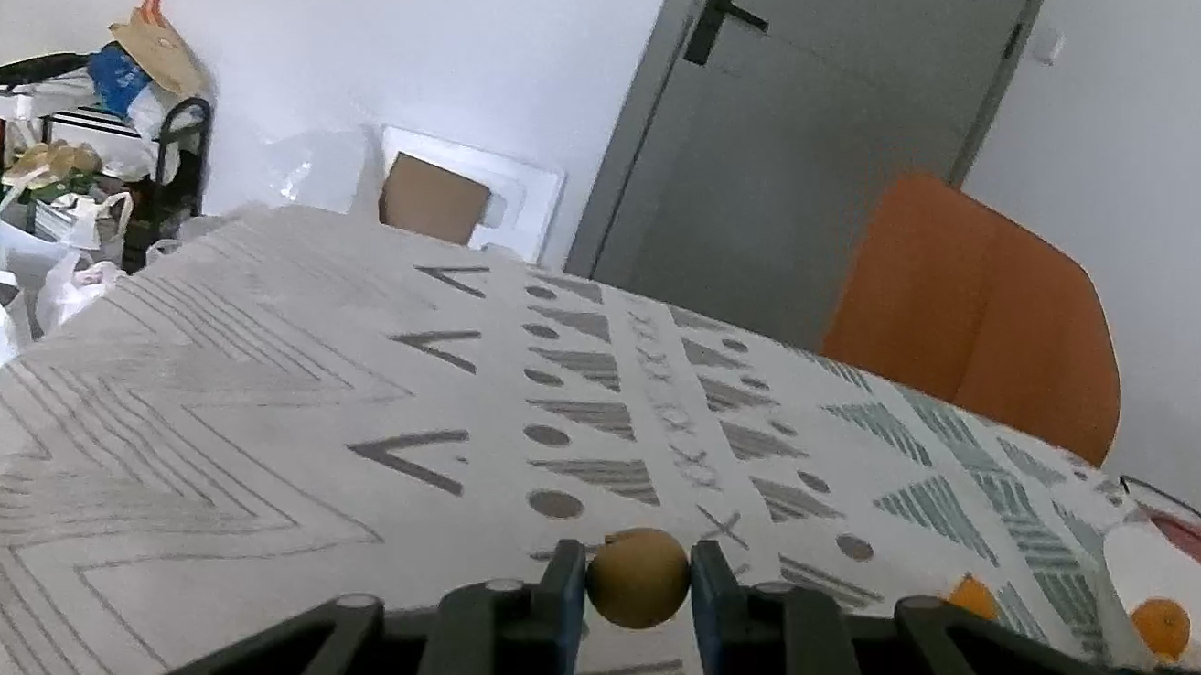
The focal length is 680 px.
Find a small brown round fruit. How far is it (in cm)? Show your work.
Pixel: (640, 567)
Endpoints: (638, 529), (638, 628)
Size in the image = 628 - 529 = 99 px
Actual size: about 2.1 cm
Depth = focal length * actual size / size in the image = 680 * 2.1 / 99 = 14.4 cm
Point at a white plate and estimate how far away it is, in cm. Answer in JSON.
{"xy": [1149, 567], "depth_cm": 32.3}
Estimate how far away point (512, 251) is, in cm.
160.4
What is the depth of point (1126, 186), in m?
1.058
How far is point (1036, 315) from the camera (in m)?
0.765
